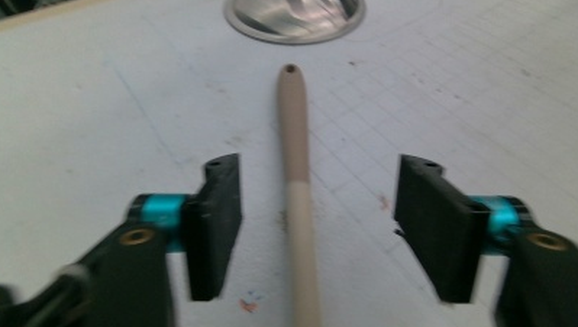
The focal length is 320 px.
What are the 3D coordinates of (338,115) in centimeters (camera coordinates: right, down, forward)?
(3.7, -3.7, 23.7)

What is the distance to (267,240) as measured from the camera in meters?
0.179

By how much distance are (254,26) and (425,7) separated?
18.3 centimetres

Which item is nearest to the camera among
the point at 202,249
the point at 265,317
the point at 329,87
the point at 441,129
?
the point at 202,249

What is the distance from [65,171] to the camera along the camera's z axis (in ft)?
0.683

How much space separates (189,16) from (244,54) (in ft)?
0.305

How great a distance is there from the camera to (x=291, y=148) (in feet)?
0.673

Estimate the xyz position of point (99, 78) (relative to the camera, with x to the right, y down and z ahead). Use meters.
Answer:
(-0.162, -0.072, 0.266)

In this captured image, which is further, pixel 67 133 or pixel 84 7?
pixel 84 7

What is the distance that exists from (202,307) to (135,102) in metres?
0.170

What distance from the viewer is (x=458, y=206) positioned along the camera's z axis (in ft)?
0.244

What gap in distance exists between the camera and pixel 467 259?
7.4cm

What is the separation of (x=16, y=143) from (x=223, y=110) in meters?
0.148

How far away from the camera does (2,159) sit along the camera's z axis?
0.215m

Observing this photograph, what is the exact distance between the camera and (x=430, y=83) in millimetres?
258

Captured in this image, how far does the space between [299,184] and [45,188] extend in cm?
16.3

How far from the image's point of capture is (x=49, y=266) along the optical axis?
0.560 feet

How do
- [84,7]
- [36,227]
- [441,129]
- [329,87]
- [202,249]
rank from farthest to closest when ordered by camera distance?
[84,7] → [329,87] → [441,129] → [36,227] → [202,249]

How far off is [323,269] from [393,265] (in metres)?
0.038

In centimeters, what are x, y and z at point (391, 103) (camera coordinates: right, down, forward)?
(8.0, -4.7, 24.4)

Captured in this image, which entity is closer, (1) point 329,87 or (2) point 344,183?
(2) point 344,183

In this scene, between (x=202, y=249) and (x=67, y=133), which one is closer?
(x=202, y=249)

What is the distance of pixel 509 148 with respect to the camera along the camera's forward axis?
217 mm
